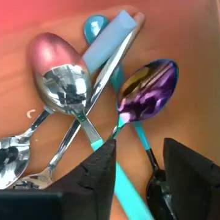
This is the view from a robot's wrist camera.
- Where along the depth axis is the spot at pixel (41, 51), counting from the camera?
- 13.5 centimeters
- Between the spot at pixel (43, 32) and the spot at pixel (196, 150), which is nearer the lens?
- The spot at pixel (43, 32)
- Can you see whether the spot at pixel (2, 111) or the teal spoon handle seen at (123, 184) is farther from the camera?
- The teal spoon handle seen at (123, 184)
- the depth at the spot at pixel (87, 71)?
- 13.9 centimeters
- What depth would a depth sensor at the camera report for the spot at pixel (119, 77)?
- 15.4 centimeters
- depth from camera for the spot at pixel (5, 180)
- 14.3 centimeters
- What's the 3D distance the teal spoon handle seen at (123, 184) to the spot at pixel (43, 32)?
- 13.5 centimeters
